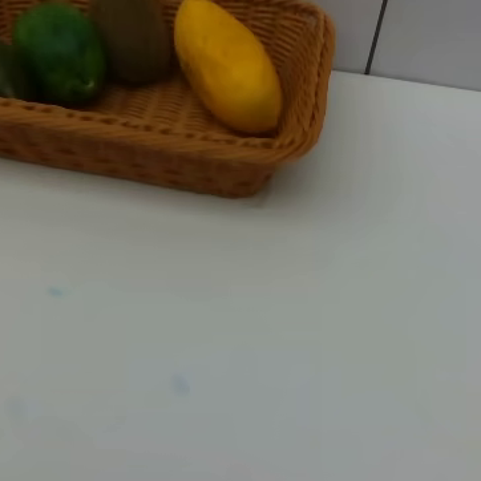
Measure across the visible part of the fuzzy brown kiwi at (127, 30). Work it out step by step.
Physical span ≈ 4.9 cm
Endpoints: (103, 40), (162, 17)
Apparent span = √((162 − 103)² + (40 − 17)²) = 63 px
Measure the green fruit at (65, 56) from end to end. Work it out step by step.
Physical span ≈ 7.7 cm
Endpoints: (35, 5), (91, 99)
Apparent span = √((91 − 35)² + (99 − 5)²) = 109 px
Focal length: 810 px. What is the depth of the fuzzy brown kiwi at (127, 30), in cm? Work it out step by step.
Distance from the camera = focal length × physical span ÷ apparent span = 810 × 4.9 ÷ 63 = 63.0 cm
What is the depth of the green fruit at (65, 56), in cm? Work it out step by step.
Distance from the camera = focal length × physical span ÷ apparent span = 810 × 7.7 ÷ 109 = 57.2 cm
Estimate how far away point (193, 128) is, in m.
0.609
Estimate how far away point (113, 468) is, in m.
0.418
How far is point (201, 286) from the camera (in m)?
0.509
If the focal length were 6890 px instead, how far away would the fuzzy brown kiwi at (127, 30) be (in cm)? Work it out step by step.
Distance from the camera = focal length × physical span ÷ apparent span = 6890 × 4.9 ÷ 63 = 535.9 cm
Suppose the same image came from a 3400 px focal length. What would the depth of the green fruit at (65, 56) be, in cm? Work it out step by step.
Distance from the camera = focal length × physical span ÷ apparent span = 3400 × 7.7 ÷ 109 = 240.2 cm
